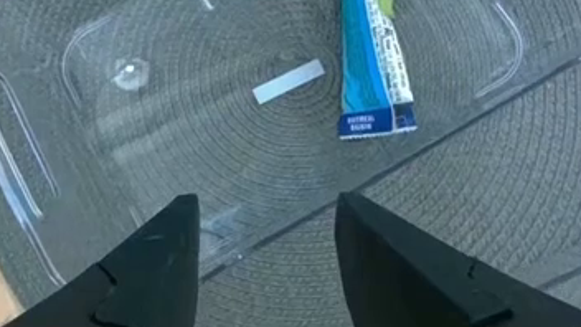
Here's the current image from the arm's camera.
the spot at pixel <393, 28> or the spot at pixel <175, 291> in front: the spot at pixel <175, 291>
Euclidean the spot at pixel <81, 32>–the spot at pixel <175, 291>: 25 centimetres
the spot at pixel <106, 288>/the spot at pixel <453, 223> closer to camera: the spot at pixel <106, 288>
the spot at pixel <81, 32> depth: 29 centimetres
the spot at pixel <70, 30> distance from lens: 29 centimetres
